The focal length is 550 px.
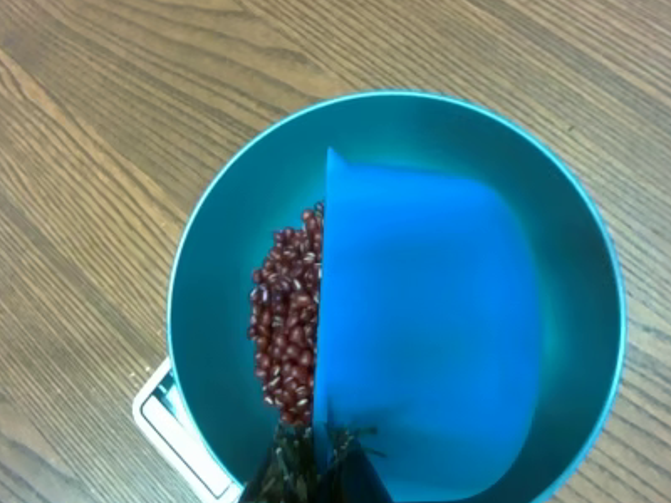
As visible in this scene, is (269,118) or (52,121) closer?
(269,118)

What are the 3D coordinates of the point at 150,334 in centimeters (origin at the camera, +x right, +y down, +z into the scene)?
(-11.2, 5.0, 32.6)

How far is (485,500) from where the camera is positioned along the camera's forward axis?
0.20 meters

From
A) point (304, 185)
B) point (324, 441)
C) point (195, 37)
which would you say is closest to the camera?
point (324, 441)

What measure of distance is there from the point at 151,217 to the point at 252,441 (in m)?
0.17

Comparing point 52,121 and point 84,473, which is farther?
point 52,121

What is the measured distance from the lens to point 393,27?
0.32m

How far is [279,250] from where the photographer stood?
26.2cm

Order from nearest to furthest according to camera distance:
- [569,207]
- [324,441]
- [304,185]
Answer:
1. [324,441]
2. [569,207]
3. [304,185]

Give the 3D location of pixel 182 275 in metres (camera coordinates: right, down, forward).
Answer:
(-0.062, 0.010, 0.219)

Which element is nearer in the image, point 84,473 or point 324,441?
point 324,441

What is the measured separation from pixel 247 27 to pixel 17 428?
0.29 meters

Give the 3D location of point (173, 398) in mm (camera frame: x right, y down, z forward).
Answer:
(-90, 82, 300)

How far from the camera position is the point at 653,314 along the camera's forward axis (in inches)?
10.87

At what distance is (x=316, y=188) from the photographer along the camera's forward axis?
26.0cm

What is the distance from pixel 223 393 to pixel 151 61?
0.757 feet

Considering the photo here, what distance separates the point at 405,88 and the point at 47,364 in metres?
0.28

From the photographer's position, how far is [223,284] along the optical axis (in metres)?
0.25

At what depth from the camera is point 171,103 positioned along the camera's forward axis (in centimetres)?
34.4

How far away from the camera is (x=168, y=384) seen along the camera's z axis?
30.0cm

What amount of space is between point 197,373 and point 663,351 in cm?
22.8

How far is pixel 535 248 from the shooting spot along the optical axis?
0.23 meters

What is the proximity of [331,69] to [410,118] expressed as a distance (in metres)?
0.12
